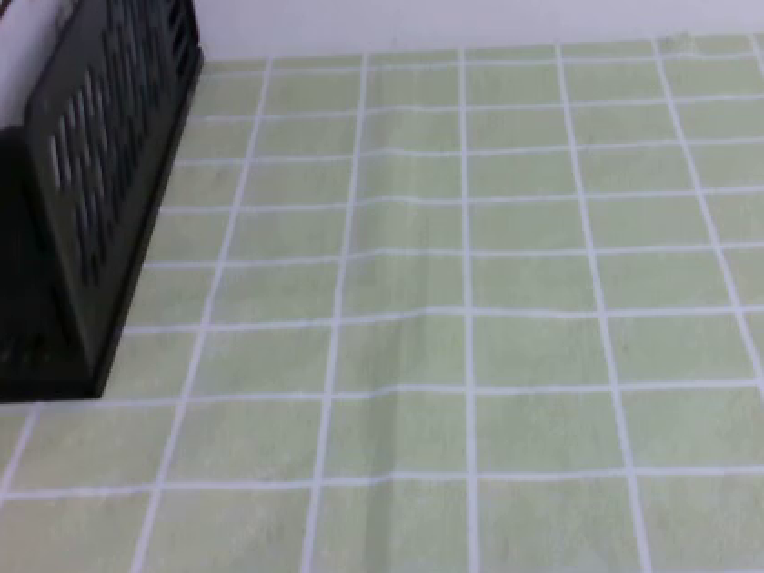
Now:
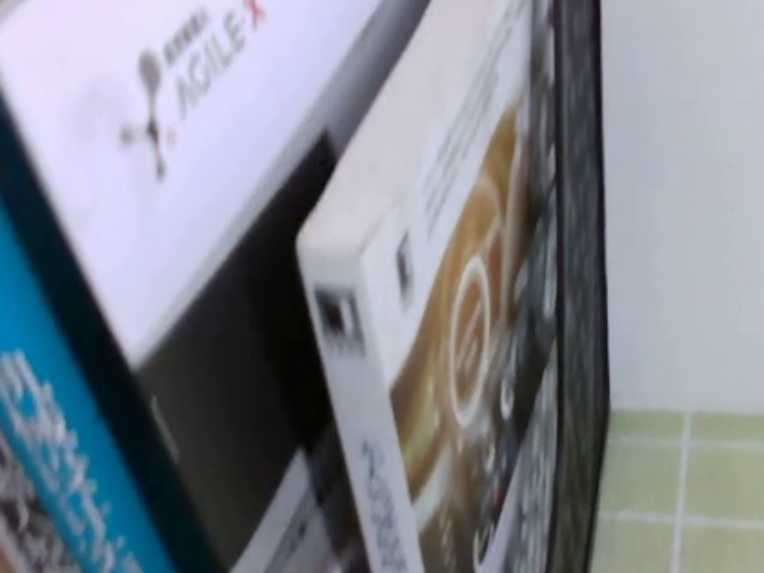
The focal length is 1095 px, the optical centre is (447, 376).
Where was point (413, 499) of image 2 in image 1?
out of view
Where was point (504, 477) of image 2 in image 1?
out of view
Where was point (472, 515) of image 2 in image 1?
out of view
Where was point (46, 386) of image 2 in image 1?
out of view
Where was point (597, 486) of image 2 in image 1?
[188, 100]
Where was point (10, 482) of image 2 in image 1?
out of view
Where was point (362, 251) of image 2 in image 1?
out of view
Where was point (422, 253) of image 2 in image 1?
out of view
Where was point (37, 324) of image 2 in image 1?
out of view
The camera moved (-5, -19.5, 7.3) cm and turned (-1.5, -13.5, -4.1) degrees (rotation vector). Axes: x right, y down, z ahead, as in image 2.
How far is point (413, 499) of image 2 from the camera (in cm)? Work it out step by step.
Same point in image 1: out of view, so can't triangulate
Depth ≈ 22.5 cm
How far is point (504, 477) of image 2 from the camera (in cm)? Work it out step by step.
Same point in image 1: out of view, so can't triangulate
Depth ≈ 31.2 cm
